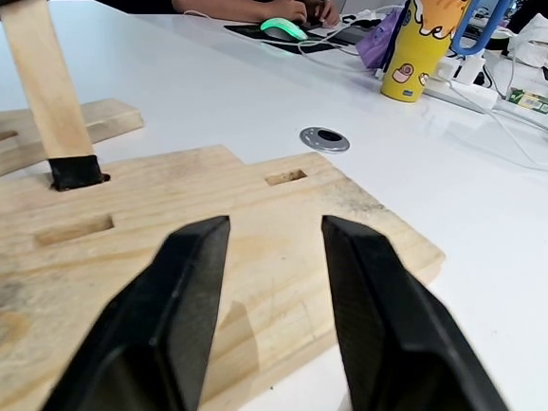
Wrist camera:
Of the board seen at (x=245, y=229) and the point at (x=449, y=0), the more distant from the viewpoint is the point at (x=449, y=0).
A straight line from the board seen at (x=245, y=229) to the point at (x=78, y=319) would be 9.1 centimeters long.
Ranking the point at (x=78, y=319) and the point at (x=61, y=187) by depth, the farther comes out as the point at (x=61, y=187).
How much farther the point at (x=8, y=146) is than the point at (x=34, y=260) from the camera: 6.3 centimeters.
The point at (x=521, y=314) has a depth from the camera of 19.2 centimeters.
